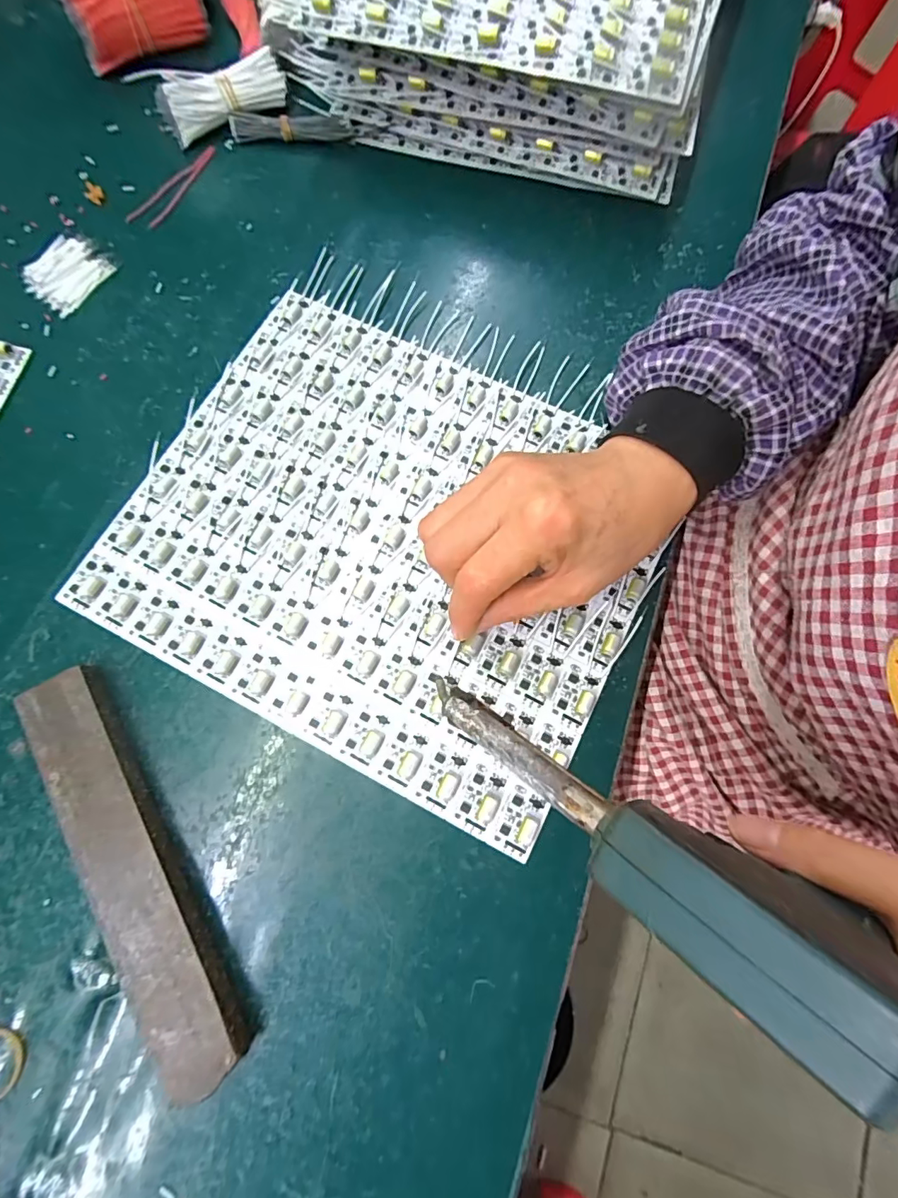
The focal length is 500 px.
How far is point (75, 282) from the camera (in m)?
0.332
